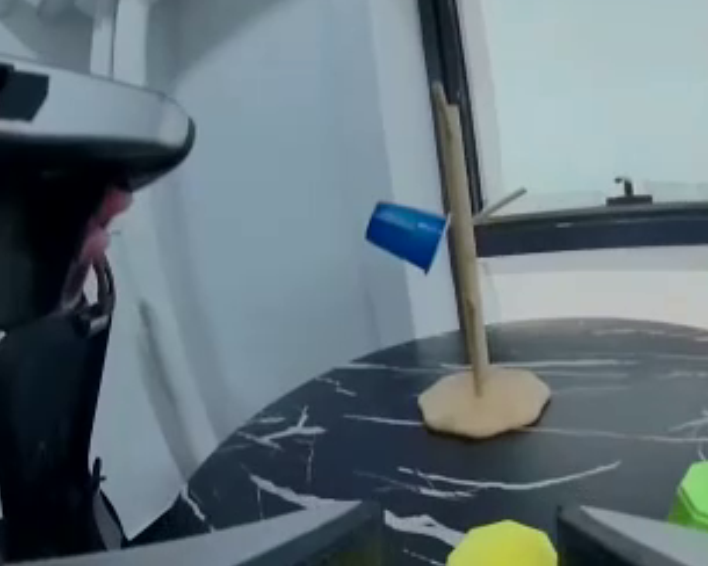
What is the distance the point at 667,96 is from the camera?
591 mm

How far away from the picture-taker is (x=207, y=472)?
1.232 ft

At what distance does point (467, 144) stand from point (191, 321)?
3.417ft

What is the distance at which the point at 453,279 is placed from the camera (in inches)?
35.45

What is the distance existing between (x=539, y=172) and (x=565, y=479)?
0.830 m

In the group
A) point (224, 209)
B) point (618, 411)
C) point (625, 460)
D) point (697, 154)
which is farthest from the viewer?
point (224, 209)

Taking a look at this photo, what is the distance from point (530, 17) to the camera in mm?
751

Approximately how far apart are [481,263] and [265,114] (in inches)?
26.58

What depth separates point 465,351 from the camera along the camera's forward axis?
0.571 metres

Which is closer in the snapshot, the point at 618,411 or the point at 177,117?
the point at 177,117

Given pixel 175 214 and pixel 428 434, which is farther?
pixel 175 214

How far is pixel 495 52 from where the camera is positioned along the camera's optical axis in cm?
82.7

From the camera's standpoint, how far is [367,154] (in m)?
0.692

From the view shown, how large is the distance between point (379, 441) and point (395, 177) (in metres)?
0.505

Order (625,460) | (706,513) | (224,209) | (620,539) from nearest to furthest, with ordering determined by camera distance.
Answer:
(620,539)
(706,513)
(625,460)
(224,209)

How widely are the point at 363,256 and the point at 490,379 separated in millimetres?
413

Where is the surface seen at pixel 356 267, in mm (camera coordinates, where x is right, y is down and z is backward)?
(4, -33, -769)

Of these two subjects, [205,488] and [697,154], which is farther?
[697,154]

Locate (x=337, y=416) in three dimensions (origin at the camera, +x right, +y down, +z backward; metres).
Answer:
(-0.027, 0.171, -0.443)

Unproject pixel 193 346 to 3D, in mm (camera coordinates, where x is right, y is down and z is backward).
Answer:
(-579, 213, -1264)

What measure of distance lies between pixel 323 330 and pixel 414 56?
70.1cm

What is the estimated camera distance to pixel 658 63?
58.8cm

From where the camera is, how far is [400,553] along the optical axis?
0.201 meters
